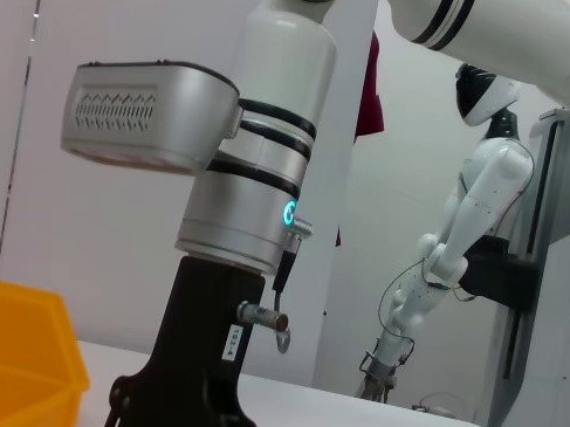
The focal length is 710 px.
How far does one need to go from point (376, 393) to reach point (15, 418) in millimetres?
1729

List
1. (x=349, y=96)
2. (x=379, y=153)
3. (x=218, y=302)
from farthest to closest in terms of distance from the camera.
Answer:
1. (x=379, y=153)
2. (x=349, y=96)
3. (x=218, y=302)

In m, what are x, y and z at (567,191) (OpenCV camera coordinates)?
(0.782, -0.062, 1.968)

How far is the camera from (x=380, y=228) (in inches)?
98.44

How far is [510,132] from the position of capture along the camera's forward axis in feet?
6.633

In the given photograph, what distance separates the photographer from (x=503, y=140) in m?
1.947

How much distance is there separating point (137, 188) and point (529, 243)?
57.35 inches

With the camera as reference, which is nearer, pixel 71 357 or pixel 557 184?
pixel 71 357

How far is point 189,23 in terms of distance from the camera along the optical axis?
0.865m

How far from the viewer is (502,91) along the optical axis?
79.79 inches

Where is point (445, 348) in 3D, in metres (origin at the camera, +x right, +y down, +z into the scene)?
(0.560, 0.471, 2.487)

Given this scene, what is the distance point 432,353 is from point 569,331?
628mm

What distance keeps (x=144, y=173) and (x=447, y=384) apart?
73.78 inches

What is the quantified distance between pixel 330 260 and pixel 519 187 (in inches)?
44.93

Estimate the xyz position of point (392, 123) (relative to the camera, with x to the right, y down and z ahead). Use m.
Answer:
(0.377, -0.316, 2.482)

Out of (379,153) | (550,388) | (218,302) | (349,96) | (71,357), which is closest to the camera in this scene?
(218,302)

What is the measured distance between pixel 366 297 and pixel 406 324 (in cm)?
58.0

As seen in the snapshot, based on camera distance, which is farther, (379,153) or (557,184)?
(379,153)

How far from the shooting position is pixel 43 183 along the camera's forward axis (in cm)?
88.5

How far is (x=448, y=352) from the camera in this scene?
248.4 centimetres

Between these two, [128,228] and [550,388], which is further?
[550,388]

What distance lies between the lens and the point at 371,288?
2.520 meters

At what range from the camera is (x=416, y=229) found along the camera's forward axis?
250.1 centimetres
